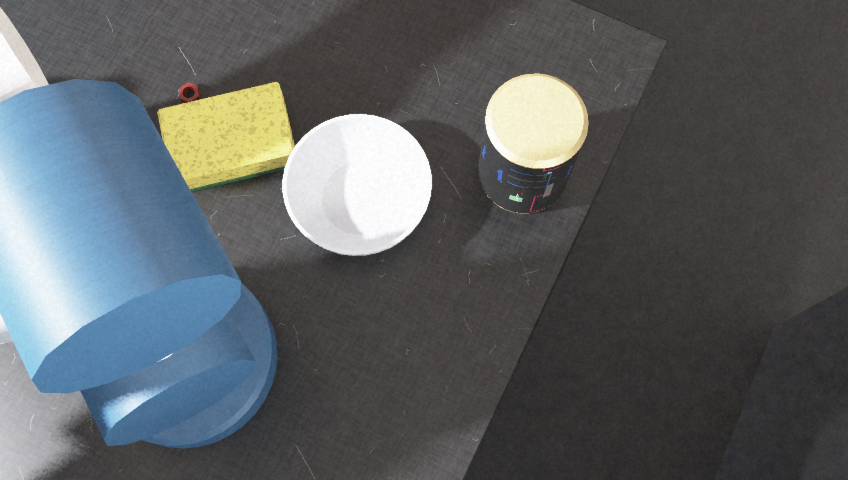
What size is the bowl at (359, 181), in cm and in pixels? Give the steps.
Actual size ≈ 11.5 cm
Endpoints: (306, 235), (408, 133)
Size in the image = √((408 - 306)² + (235 - 133)²) = 144 px
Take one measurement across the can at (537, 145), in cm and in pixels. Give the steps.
Actual size ≈ 6.9 cm
Endpoints: (484, 128), (576, 158)
Size in the image = √((576 - 484)² + (158 - 128)²) = 97 px
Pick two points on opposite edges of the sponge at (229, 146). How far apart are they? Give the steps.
Actual size ≈ 7.0 cm
Endpoints: (218, 96), (237, 180)
Size in the image = √((237 - 218)² + (180 - 96)²) = 86 px
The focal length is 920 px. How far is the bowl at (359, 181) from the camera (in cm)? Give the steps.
Distance = focal length · actual size / size in the image = 920 · 11.5 / 144 = 73.5 cm
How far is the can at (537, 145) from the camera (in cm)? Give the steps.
Distance = focal length · actual size / size in the image = 920 · 6.9 / 97 = 65.4 cm
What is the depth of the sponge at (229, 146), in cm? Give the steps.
Distance = focal length · actual size / size in the image = 920 · 7.0 / 86 = 74.9 cm
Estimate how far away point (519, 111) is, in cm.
66.3
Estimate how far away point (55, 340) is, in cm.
39.4
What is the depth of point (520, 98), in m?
0.67
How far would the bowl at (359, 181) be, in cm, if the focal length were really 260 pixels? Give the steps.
Distance = focal length · actual size / size in the image = 260 · 11.5 / 144 = 20.8 cm
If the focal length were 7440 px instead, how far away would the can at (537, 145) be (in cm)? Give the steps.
Distance = focal length · actual size / size in the image = 7440 · 6.9 / 97 = 529.2 cm
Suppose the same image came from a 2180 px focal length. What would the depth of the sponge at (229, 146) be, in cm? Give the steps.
Distance = focal length · actual size / size in the image = 2180 · 7.0 / 86 = 177.4 cm
